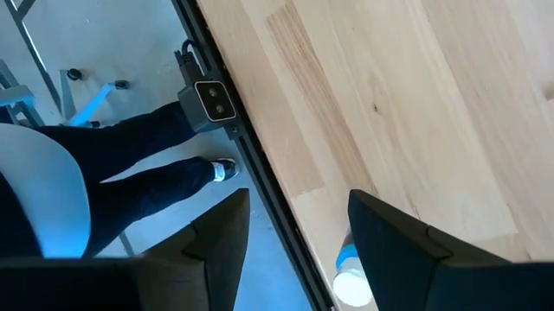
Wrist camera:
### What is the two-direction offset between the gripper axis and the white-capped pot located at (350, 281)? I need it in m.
Right: 0.042 metres and down: 0.098 metres.

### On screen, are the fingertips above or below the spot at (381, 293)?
Above.

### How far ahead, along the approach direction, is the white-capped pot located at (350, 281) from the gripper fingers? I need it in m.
0.057 metres.

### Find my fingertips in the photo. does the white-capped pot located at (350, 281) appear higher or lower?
Lower.

